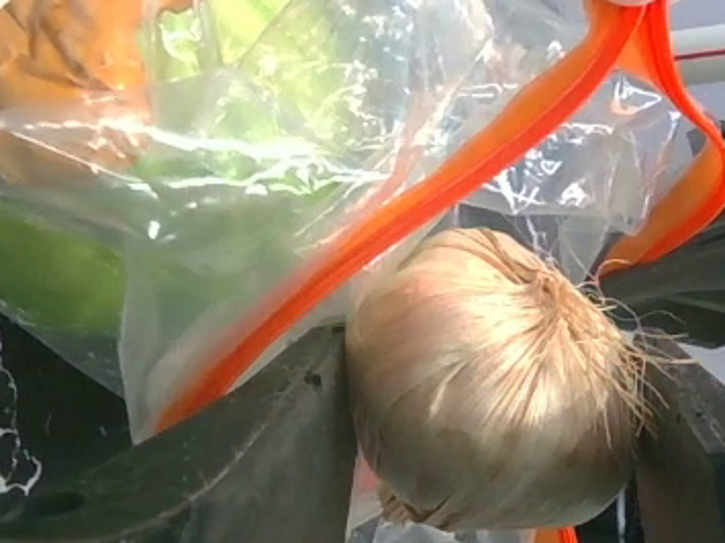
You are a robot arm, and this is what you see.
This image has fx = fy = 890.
In the comparison between the surface at 88,213 and the surface at 576,147, the closer to the camera is the surface at 88,213.
Seen from the camera, the surface at 266,166 lies at a depth of 15.0 cm.
The image puts the surface at 517,311 at a depth of 12.1 cm.
The surface at 401,313 and the surface at 276,437 differ in depth, and the closer of them is the surface at 276,437.
In this image, the depth of the surface at 425,282 is roughly 12.5 cm.
